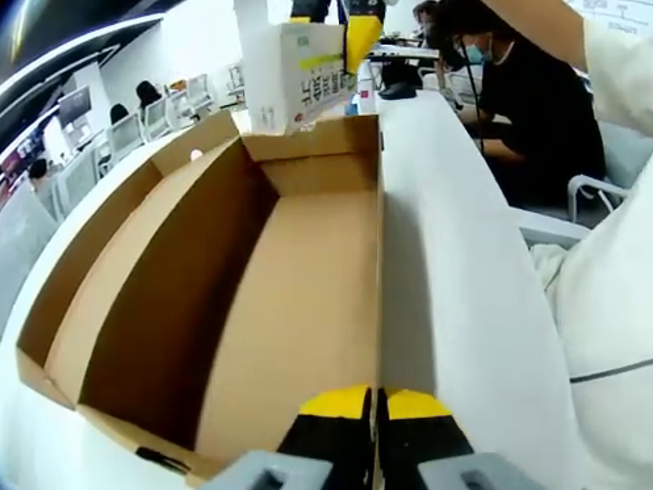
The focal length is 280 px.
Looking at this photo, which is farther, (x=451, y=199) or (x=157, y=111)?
(x=157, y=111)

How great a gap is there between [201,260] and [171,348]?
0.079 m

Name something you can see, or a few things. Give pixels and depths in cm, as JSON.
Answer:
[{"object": "box", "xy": [233, 289], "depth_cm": 24.5}]

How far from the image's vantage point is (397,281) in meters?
0.223

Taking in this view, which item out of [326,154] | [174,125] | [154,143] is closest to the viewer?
[326,154]

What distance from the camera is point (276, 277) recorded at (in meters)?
0.246

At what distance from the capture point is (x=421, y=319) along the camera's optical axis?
0.633 feet

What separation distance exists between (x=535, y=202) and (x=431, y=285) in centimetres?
76.6

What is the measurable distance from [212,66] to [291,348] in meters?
5.110

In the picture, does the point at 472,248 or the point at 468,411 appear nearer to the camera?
the point at 468,411

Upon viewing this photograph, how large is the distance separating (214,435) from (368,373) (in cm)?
12.1

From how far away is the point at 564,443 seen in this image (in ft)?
0.304

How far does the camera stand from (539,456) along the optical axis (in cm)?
9.5

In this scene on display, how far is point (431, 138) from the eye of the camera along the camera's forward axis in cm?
41.7

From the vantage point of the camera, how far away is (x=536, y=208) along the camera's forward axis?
0.675 m

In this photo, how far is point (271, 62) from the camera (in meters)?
0.113

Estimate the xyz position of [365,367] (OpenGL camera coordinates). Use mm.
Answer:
(25, -82, -172)

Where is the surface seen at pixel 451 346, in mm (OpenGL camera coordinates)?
(87, -71, -172)
